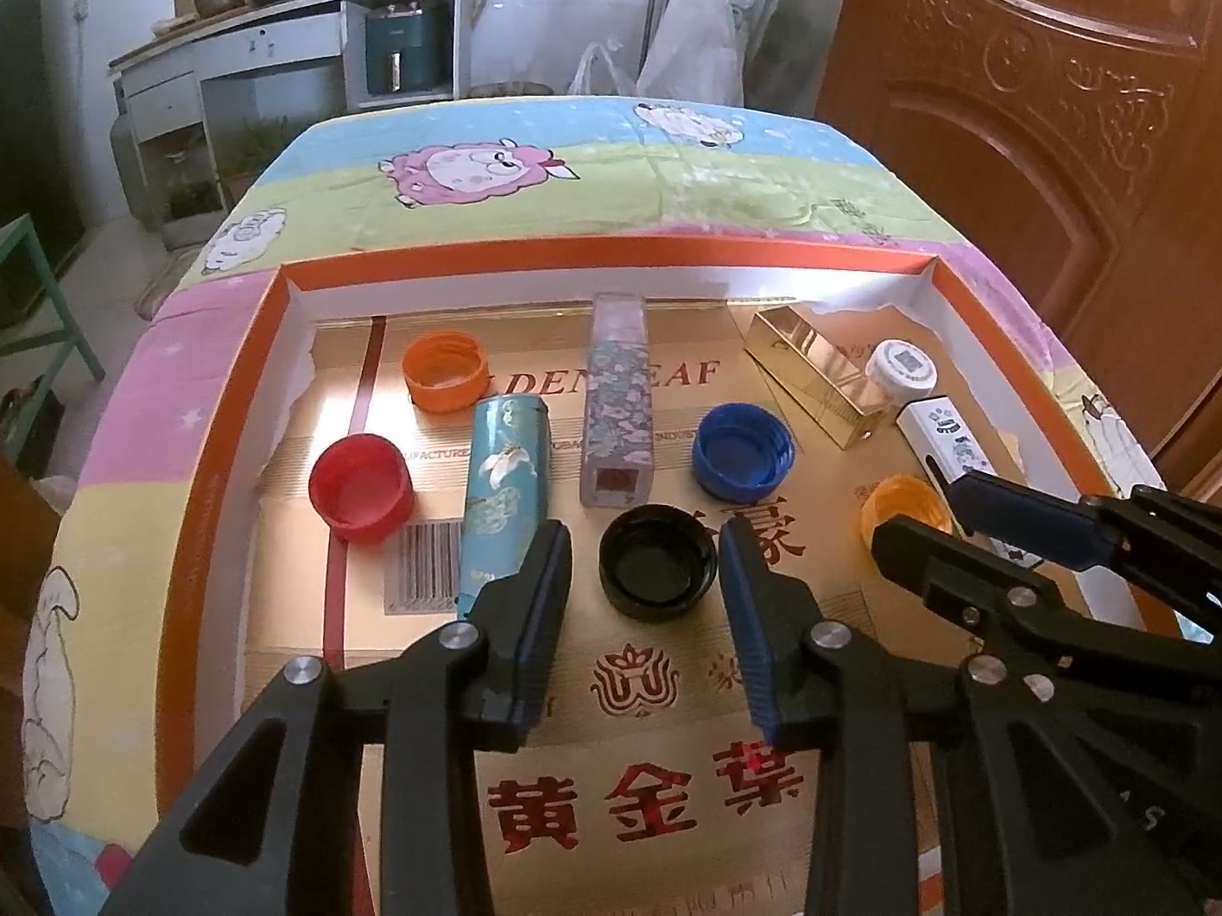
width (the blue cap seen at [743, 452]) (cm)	3.0
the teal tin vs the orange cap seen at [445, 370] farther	orange cap
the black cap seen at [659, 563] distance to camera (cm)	13.6
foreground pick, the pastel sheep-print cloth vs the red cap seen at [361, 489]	red cap
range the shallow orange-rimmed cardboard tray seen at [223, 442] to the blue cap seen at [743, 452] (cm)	16.2
